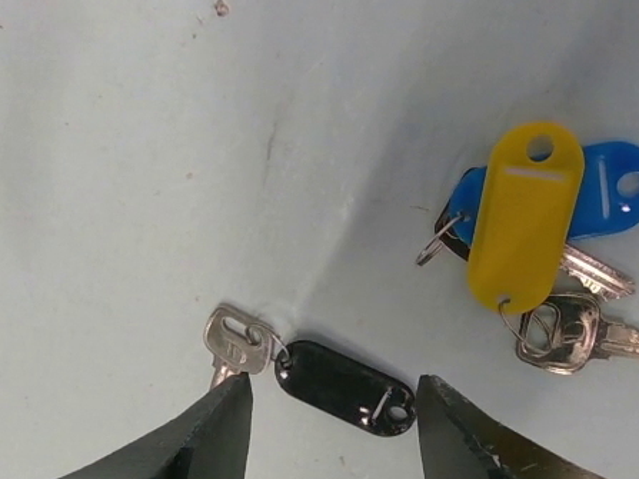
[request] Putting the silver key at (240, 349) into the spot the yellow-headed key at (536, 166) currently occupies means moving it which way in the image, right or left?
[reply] Right
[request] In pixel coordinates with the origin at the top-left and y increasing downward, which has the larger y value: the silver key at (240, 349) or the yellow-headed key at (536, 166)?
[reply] The silver key
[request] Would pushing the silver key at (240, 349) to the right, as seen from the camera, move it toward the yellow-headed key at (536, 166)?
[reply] Yes
